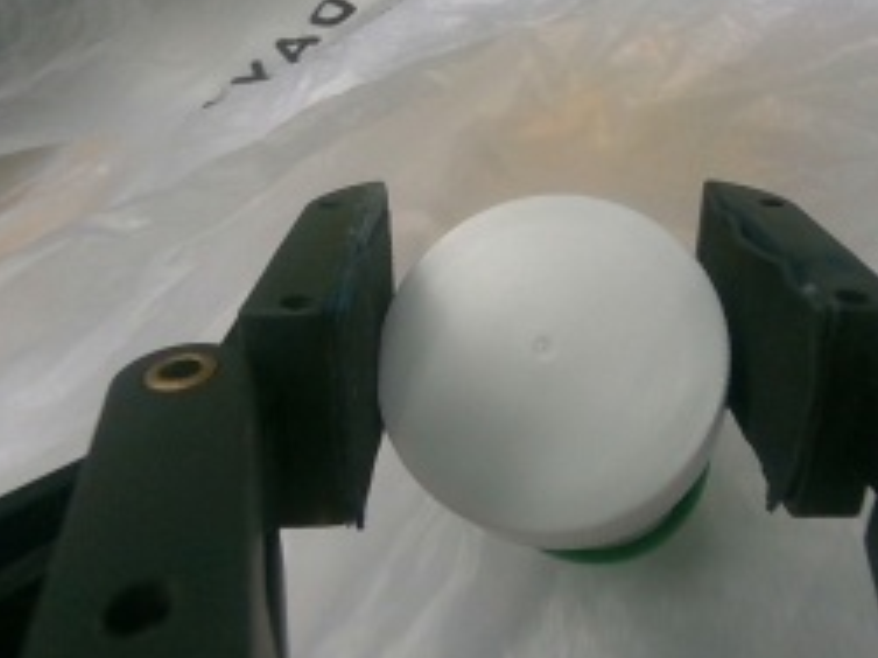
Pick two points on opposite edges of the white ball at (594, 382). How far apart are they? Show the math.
Physical size ≈ 4.3 cm
Endpoints: (390, 315), (719, 424)
Apparent size = sqrt((719 - 390)^2 + (424 - 315)^2) = 347 px
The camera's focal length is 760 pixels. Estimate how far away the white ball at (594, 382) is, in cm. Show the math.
Depth = focal length * physical size / apparent size = 760 * 4.3 / 347 = 9.4 cm
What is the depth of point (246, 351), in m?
0.08
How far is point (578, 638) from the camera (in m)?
0.13
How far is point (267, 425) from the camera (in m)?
0.08
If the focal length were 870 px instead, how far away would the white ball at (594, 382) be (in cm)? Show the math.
Depth = focal length * physical size / apparent size = 870 * 4.3 / 347 = 10.8 cm
